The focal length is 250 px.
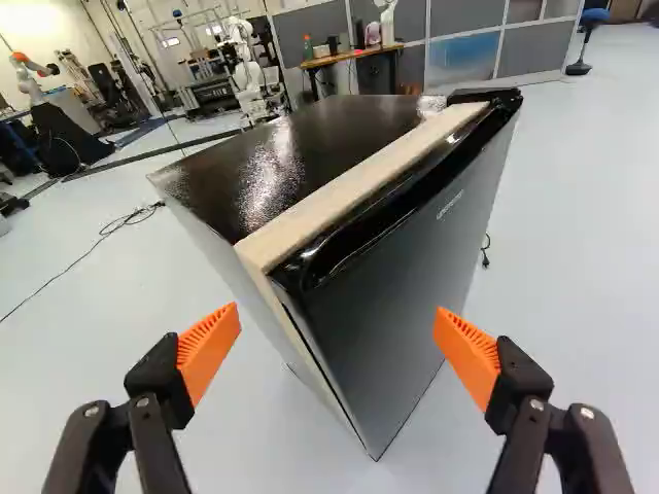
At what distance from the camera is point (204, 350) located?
0.433 feet

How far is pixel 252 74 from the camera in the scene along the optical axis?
2.297m

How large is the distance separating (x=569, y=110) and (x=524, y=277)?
96.88 inches

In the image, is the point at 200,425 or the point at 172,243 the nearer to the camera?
the point at 200,425

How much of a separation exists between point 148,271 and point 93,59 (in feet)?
21.707

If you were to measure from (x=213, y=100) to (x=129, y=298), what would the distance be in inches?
187.59

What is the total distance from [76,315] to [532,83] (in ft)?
16.908

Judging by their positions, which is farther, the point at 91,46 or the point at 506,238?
the point at 91,46

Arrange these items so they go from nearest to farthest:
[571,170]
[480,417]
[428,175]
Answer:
[428,175] → [480,417] → [571,170]

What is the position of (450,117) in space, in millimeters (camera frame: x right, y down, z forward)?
(165, -209, 363)

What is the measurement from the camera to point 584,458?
0.084 m

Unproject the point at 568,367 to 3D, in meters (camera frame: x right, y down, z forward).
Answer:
(0.764, 0.367, 0.799)

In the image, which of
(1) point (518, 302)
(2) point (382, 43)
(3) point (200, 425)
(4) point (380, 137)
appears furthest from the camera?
(2) point (382, 43)

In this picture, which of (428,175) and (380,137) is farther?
(380,137)

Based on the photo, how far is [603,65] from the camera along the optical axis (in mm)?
3354

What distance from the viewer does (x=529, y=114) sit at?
242.7cm

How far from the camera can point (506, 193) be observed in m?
1.559

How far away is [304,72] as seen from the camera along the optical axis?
2.844 meters

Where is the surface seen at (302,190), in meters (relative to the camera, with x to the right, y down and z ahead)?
(-0.042, -0.075, 0.276)

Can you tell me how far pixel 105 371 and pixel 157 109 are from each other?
22.840ft

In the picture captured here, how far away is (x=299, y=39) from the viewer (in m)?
2.593

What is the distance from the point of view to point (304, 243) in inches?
8.18

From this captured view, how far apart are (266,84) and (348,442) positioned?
9.856ft
